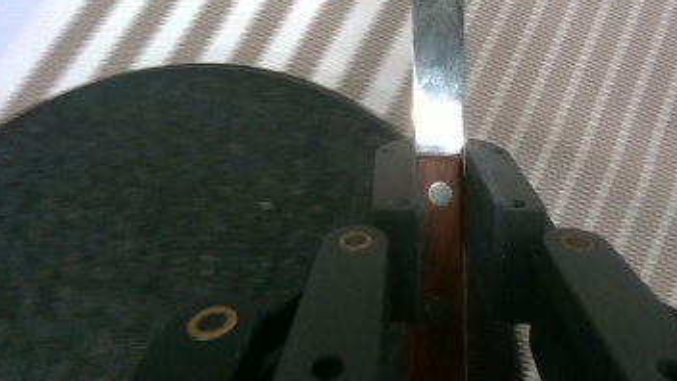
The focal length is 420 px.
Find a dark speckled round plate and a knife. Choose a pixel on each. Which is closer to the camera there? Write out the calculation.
Dark speckled round plate: pixel (179, 176), depth ~ 14.2 cm
Knife: pixel (435, 335), depth ~ 8.8 cm
Compare the depths: 8.8 < 14.2
Closer to the camera: knife
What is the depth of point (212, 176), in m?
0.143
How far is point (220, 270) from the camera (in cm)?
13.9
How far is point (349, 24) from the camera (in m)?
0.175
